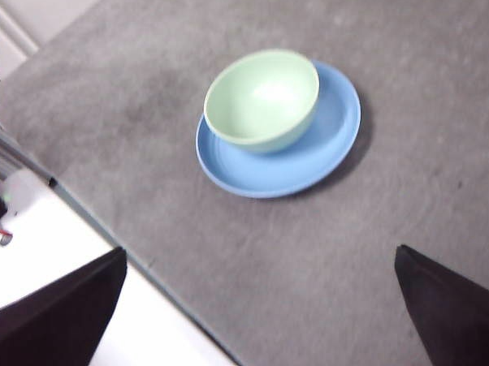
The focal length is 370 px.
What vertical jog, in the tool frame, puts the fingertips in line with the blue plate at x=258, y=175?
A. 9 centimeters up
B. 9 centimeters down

B.

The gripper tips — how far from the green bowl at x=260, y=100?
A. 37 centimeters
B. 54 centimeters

A.

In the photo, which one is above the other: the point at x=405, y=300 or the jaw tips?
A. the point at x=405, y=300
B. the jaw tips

B.

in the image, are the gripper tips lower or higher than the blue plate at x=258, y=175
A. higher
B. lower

B.

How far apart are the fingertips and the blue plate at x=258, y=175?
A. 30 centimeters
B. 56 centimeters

A.

